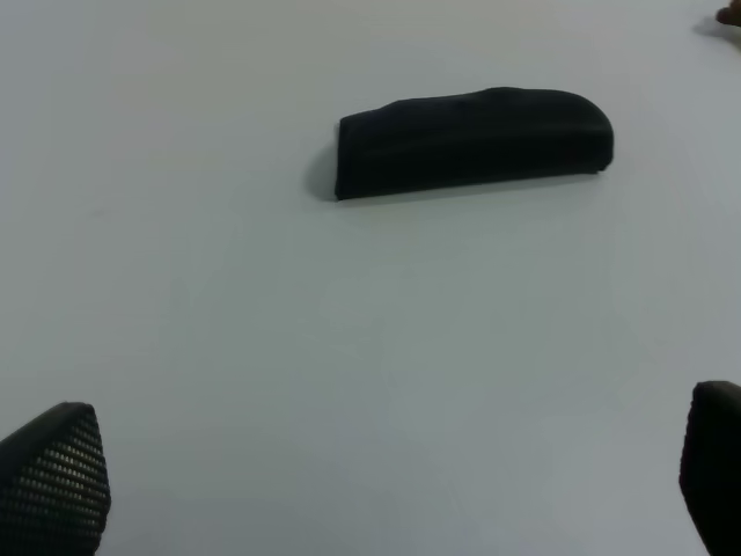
The black case is how far from the camera in cm? No need to be exact.
Answer:
44cm
I'm about to grab the black case. How wide is it in cm? No need to be exact.
Answer:
6cm
How long do you think the black case is in cm? No need to be exact.
Answer:
19cm
